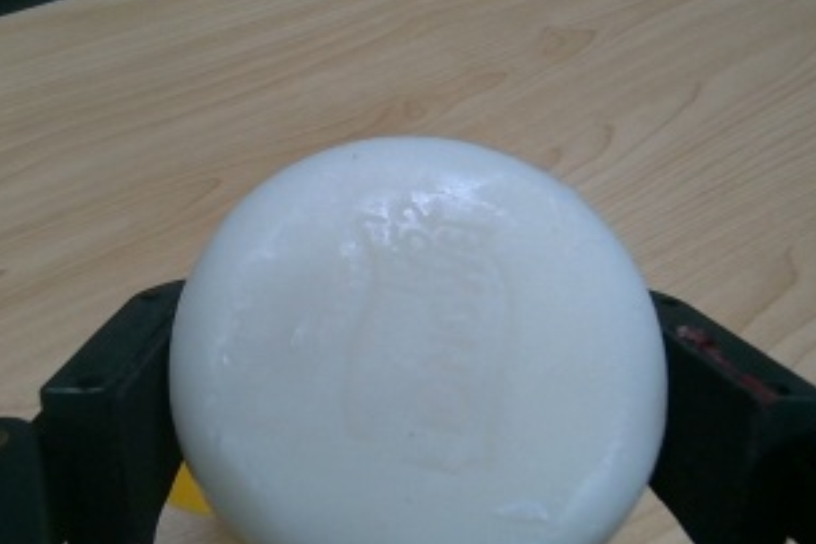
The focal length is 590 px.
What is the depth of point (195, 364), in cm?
7.3
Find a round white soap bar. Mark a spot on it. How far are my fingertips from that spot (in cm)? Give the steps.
Where the fingertips would meet: pixel (392, 324), depth ≈ 11.4 cm
Round white soap bar: pixel (418, 383), depth ≈ 7.0 cm
Ahead = object depth - fingertip depth = 7.0 - 11.4 = -4.4 cm
Right of the fingertips ≈ 0.0 cm
Down from the fingertips ≈ 0.4 cm
Total distance = √(ahead² + right² + down²) = √((-4.4)² + 0.0² + 0.4²) = 4.4 cm
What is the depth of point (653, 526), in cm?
19.5
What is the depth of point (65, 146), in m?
0.281
